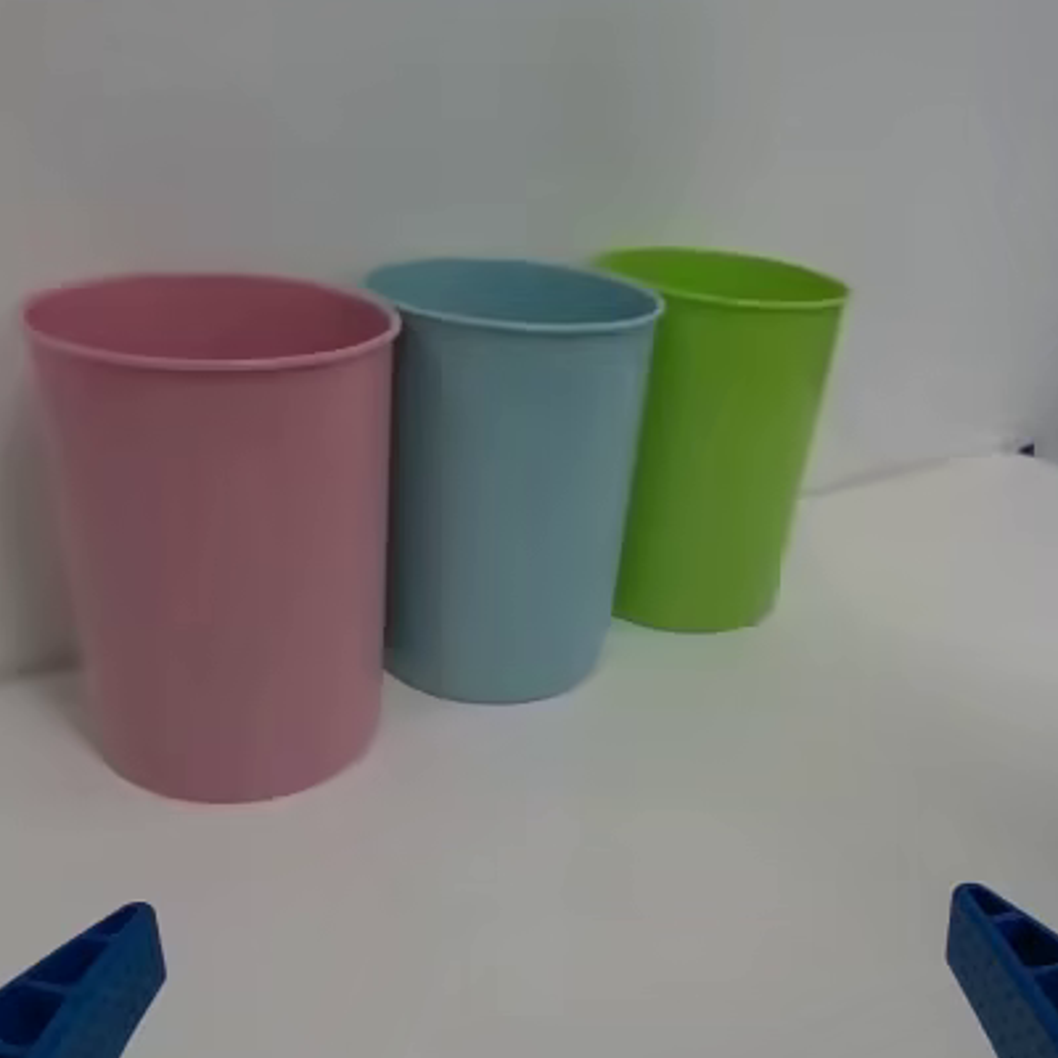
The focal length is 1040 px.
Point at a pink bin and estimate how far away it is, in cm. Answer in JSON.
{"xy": [212, 538], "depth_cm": 44.1}
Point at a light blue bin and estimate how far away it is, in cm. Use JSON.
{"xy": [509, 482], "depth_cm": 53.9}
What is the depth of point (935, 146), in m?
0.812
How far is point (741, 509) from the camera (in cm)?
65.9
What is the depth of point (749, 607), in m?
0.709
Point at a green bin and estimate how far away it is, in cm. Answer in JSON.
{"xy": [720, 440], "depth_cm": 63.2}
